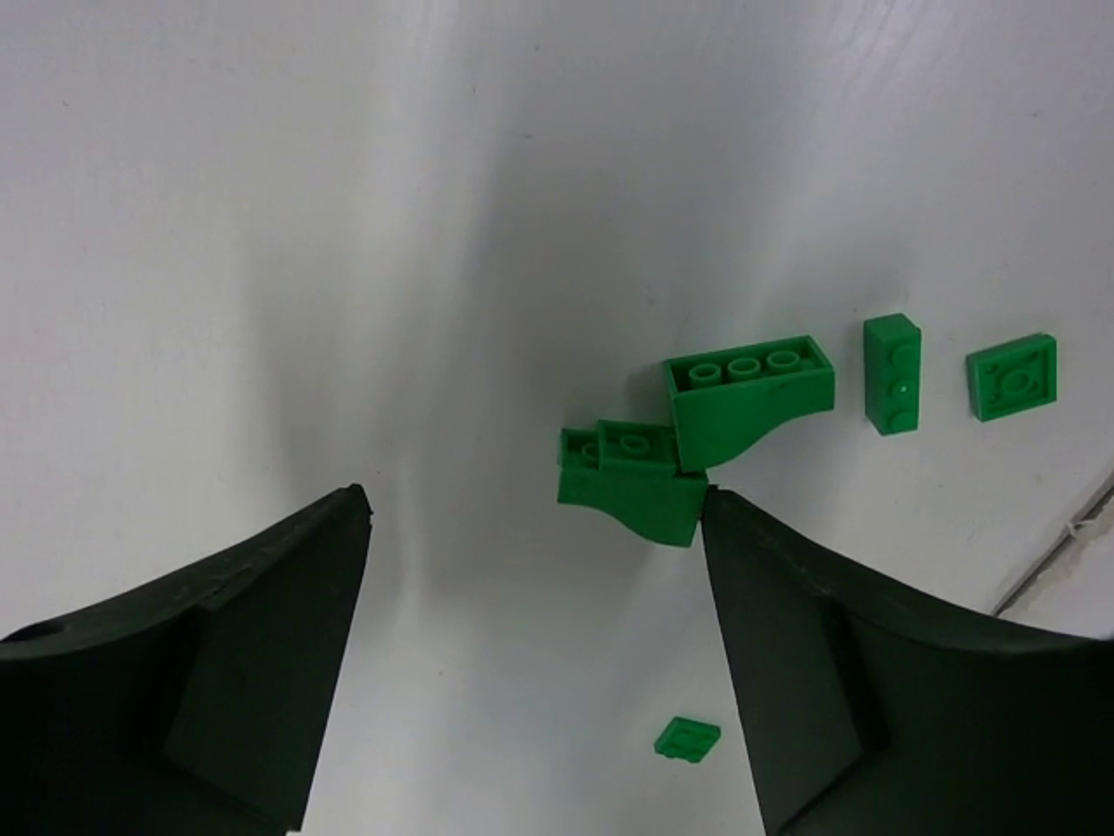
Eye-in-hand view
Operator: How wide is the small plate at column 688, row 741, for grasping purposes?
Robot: 1.7 cm
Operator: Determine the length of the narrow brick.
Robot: 2.5 cm
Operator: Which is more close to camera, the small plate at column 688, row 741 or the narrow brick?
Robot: the narrow brick
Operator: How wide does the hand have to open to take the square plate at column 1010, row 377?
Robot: 1.7 cm
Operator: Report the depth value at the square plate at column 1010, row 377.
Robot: 14.4 cm
